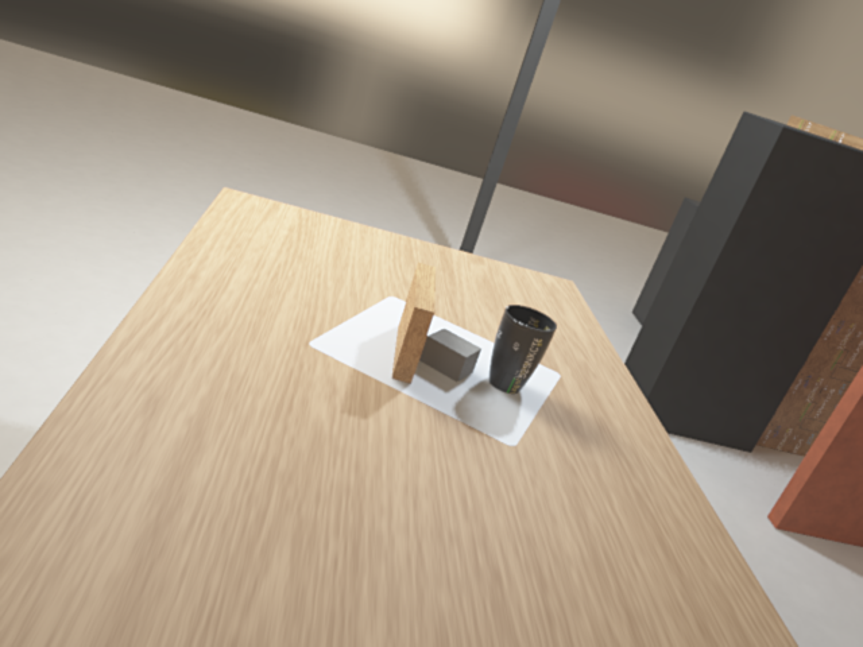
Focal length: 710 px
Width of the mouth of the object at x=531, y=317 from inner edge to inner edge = 8.2 cm
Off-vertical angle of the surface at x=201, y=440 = 90°
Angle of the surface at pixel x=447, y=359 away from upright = 0°
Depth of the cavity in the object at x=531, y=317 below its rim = 12.3 cm
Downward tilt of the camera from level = 24°
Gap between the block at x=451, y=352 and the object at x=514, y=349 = 1.7 cm
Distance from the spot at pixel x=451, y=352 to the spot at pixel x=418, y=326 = 10.7 cm
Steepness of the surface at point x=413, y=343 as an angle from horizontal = 90°
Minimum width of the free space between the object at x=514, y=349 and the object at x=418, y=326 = 11.6 cm
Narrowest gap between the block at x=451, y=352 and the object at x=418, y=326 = 1.1 cm
